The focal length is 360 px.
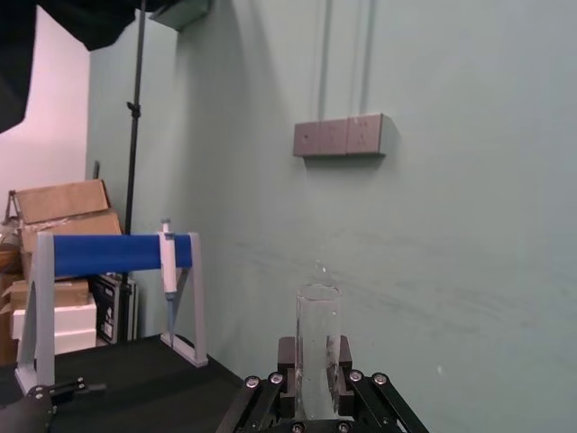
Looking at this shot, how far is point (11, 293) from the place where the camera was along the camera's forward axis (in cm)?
151.3

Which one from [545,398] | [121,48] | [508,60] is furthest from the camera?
[121,48]

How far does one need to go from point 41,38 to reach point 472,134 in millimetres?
2694

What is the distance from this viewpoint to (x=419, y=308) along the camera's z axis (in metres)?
0.741

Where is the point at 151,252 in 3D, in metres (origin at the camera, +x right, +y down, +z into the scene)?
(-0.279, 0.060, 0.706)

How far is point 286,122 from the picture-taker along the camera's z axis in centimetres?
102.8

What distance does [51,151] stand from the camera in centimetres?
233.9

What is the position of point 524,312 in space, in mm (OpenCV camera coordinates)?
(401, 156, 607)

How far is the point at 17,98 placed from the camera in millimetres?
1059

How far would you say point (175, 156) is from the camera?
1.504 metres

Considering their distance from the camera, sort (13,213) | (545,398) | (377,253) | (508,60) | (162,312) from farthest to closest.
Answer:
1. (13,213)
2. (162,312)
3. (377,253)
4. (508,60)
5. (545,398)

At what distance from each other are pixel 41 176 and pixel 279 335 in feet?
7.064

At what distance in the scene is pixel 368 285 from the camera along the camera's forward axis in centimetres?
82.9

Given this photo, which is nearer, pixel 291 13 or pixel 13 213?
pixel 291 13

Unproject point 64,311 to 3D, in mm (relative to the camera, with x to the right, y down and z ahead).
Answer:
(-1005, 395, 1554)

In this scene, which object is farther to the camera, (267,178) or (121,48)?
(121,48)

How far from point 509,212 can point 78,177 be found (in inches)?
103.92

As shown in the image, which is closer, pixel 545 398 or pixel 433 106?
pixel 545 398

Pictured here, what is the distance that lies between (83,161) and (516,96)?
8.605ft

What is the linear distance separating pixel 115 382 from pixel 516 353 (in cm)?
72.7

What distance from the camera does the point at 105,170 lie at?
2.176 metres

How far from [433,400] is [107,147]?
7.131 feet

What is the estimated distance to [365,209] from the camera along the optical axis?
83.8 cm
